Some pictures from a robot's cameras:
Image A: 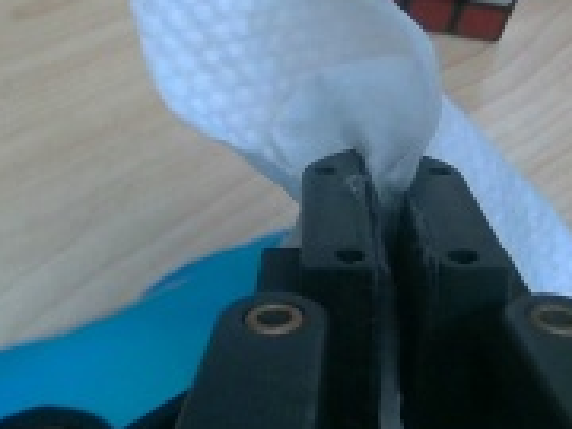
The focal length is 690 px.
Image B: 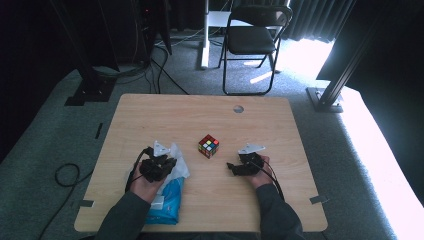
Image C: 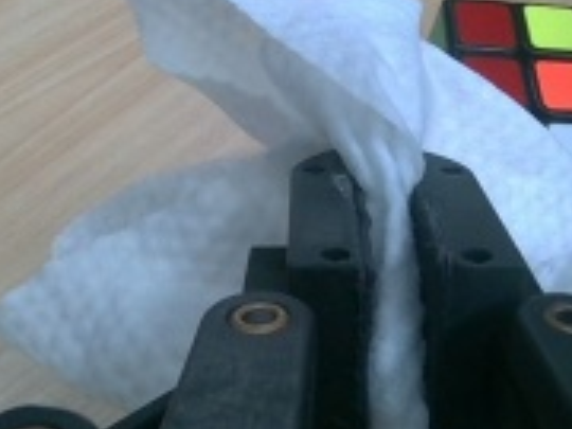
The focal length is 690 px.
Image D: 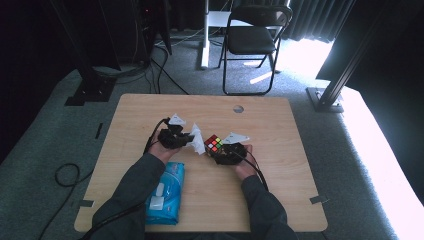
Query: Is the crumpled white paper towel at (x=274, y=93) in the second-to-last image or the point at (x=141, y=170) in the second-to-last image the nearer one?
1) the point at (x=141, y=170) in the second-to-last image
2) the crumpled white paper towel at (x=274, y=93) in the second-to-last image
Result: 2
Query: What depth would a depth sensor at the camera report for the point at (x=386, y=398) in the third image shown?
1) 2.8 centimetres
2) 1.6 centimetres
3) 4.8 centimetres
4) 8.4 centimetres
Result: 4
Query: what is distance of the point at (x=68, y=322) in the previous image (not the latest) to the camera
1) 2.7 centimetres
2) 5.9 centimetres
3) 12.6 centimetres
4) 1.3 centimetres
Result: 3
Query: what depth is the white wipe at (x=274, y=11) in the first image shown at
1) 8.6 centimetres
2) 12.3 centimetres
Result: 2
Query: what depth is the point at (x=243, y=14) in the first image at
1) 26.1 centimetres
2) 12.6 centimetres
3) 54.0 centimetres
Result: 2
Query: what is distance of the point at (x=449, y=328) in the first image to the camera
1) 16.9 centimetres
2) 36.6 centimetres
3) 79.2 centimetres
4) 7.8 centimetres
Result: 4
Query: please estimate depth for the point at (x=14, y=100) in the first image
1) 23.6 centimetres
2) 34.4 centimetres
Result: 1
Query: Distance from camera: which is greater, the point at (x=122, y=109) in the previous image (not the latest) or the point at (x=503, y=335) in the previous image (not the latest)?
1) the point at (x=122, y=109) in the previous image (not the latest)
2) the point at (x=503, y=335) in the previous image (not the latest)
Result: 1
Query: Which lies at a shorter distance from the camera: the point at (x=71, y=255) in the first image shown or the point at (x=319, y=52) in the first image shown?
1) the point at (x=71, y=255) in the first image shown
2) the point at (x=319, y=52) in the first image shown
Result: 2
